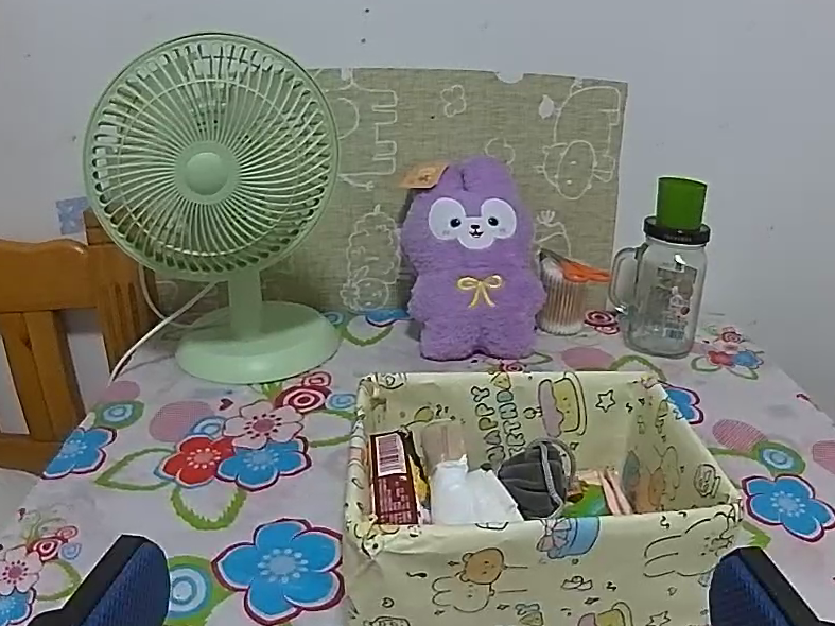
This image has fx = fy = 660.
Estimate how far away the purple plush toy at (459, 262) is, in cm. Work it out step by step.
Real span: about 13.2 cm
Opposite edges: (411, 268), (536, 253)
Span in the image = sqrt((536 - 411)^2 + (268 - 253)^2) = 126 px
Distance = focal length * real span / span in the image = 660 * 13.2 / 126 = 69.1 cm
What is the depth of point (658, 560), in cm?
29.6
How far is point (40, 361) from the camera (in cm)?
74.6
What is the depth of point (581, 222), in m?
0.76
